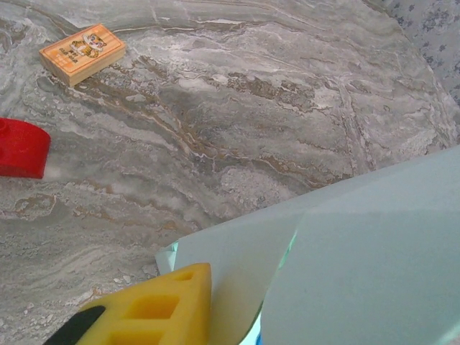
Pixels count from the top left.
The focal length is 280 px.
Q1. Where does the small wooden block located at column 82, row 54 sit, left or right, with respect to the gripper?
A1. left

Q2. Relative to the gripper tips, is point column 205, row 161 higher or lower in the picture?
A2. higher

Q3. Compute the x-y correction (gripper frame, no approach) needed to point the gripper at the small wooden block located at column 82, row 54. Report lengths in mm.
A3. 124 left, 61 up

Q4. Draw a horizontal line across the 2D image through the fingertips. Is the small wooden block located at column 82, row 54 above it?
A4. yes

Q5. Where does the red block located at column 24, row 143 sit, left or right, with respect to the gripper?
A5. left

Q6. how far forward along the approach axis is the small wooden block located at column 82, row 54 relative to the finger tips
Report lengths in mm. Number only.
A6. 171

